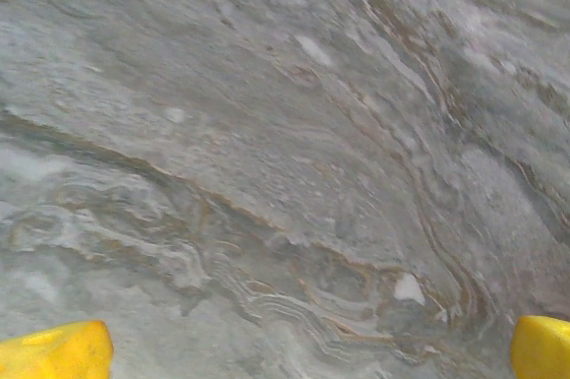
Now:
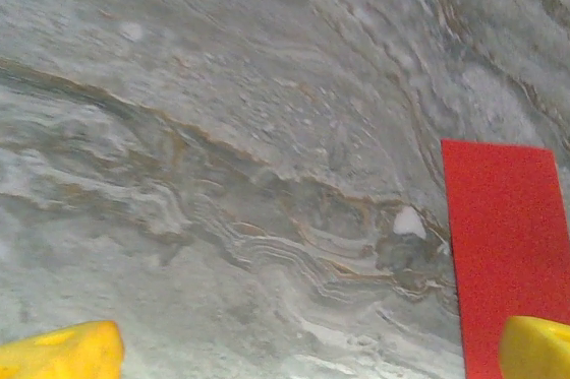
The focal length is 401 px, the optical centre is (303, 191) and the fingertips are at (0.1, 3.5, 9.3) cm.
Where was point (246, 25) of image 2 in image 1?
[270, 111]
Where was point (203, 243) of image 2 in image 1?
[219, 297]
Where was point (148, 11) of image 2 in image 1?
[189, 99]
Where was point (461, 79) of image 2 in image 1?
[461, 159]
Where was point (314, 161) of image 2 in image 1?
[322, 228]
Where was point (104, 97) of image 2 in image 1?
[147, 168]
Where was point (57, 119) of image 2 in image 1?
[108, 185]
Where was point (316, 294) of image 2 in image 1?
[318, 351]
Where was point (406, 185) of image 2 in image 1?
[407, 254]
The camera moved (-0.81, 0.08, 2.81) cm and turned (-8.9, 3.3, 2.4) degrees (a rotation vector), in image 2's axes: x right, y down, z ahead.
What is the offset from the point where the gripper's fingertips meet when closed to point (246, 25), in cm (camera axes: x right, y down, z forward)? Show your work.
In image 1: (270, 111)
Lens distortion: small
Corrected for the turn = (270, 111) rotated by (8.9, -3.3, -2.4) degrees = (240, 45)
Shift in y = 45 - 25 = 20 px
Pixels from centre = 45 - 191 = -146 px
Depth = (focal length * move down - pixels from centre * move ahead) / shift = (401 * 0.08 - (-146) * 2.81) / 20 = (32.08 - (-410.26)) / 20 = 442.34 / 20 = 22.1 cm
Right of the camera = (x - centre x) * depth / focal length = (246 - 303) * 22.1 / 401 = -3.1 cm
Down from the camera = (y - centre y) * depth / focal length = (25 - 191) * 22.1 / 401 = -9.1 cm
Offset = (right, down, depth) - fingertips = (-3.1, -9.1, 22.1) - (0.1, 3.5, 9.3) = (-3.2, -12.6, 12.8) cm
Between the fingers? no
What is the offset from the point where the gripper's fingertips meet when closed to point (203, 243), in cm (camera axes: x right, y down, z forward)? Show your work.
In image 1: (219, 297)
Lens distortion: small
Corrected for the turn = (219, 297) rotated by (8.9, -3.3, -2.4) degrees = (201, 237)
Shift in y = 237 - 243 = -6 px, too small to triangulate
Depth ~ 18.9 cm
Right of the camera = (x - centre x) * depth / focal length = (203 - 303) * 18.9 / 401 = -4.7 cm
Down from the camera = (y - centre y) * depth / focal length = (243 - 191) * 18.9 / 401 = 2.5 cm
Offset = (right, down, depth) - fingertips = (-4.7, 2.5, 18.9) - (0.1, 3.5, 9.3) = (-4.8, -1.0, 9.6) cm
Between the fingers? no
